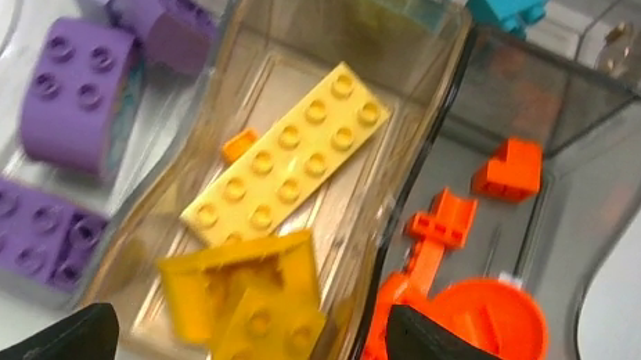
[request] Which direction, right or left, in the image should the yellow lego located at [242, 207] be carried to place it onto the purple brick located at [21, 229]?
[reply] left
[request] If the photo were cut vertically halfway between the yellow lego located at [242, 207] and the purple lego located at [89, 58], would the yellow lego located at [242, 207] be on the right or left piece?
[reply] right
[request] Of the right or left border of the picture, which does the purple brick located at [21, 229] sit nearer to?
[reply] left
